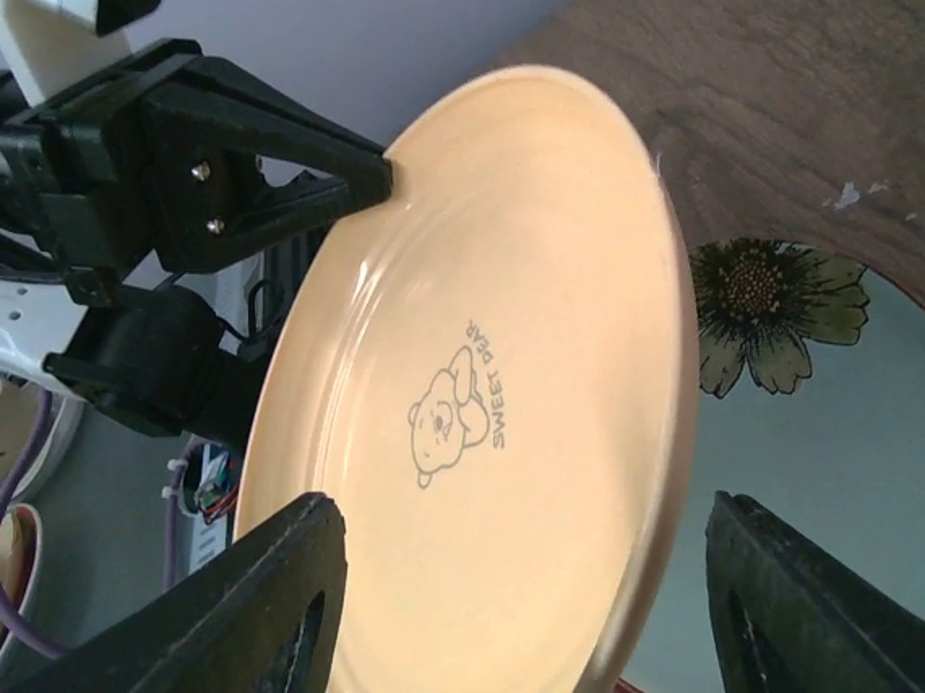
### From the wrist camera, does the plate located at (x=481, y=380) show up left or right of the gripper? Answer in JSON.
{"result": "left"}

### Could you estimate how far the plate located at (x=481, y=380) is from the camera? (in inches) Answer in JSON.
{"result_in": 7.1}

